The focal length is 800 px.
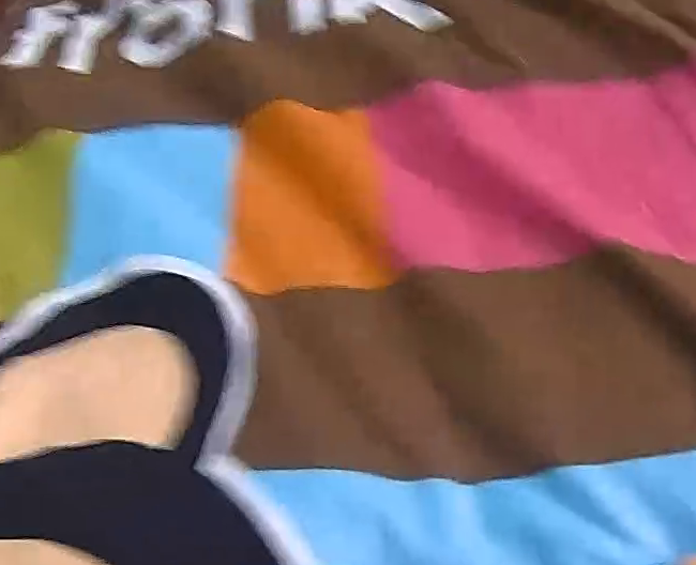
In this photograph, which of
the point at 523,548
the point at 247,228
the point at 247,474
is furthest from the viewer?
the point at 247,228

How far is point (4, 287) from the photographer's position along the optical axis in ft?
0.868

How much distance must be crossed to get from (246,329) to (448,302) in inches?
2.32

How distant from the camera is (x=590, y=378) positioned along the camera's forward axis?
19.7 centimetres

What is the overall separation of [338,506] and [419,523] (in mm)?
20

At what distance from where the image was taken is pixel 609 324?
8.11 inches

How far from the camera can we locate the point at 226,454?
0.202 meters

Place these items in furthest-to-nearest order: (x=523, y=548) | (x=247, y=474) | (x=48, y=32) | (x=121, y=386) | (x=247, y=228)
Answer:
(x=48, y=32), (x=247, y=228), (x=121, y=386), (x=247, y=474), (x=523, y=548)

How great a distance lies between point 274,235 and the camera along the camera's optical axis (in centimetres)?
25.9

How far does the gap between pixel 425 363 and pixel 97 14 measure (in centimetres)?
27.4

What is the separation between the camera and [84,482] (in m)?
0.203

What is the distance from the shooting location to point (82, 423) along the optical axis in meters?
0.218

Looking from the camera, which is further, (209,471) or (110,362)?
(110,362)

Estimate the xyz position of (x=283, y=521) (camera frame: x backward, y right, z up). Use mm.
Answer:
(-185, -17, -57)

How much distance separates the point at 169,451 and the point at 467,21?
21.1 cm

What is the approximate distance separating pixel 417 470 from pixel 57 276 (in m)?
0.146

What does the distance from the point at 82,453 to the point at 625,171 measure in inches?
7.28

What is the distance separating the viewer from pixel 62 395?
8.93 inches

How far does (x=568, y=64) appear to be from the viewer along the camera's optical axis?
284 millimetres

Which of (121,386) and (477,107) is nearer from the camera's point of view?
(121,386)

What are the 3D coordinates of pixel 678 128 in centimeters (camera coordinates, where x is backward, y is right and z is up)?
(-25.0, 10.9, 5.5)

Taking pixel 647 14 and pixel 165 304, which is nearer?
pixel 165 304

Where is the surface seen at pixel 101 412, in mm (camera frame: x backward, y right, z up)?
(-219, -72, -35)
